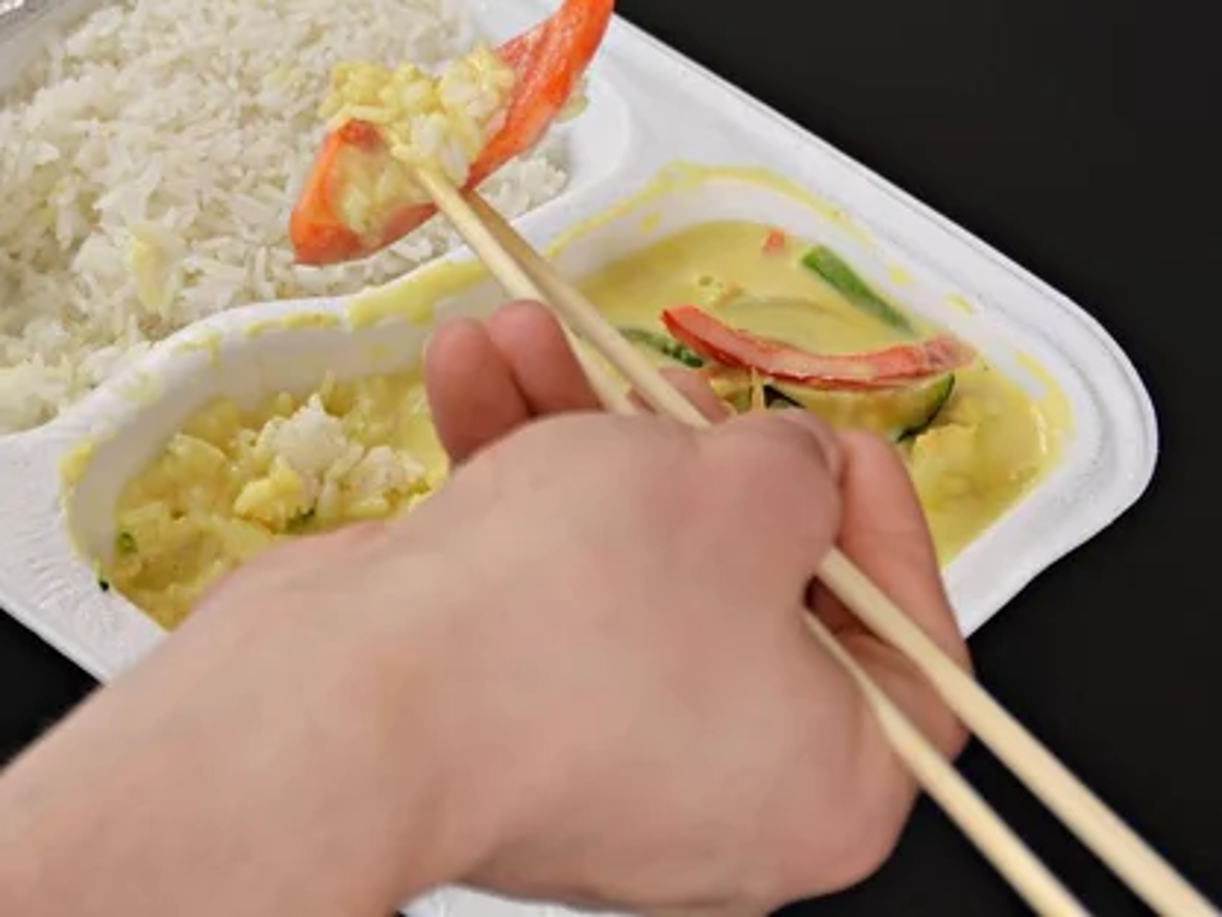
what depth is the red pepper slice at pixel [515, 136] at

Roughly 42.7 centimetres.

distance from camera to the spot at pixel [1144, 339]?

Roughly 49.9 centimetres.

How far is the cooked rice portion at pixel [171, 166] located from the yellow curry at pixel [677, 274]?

Roughly 9.2 centimetres.

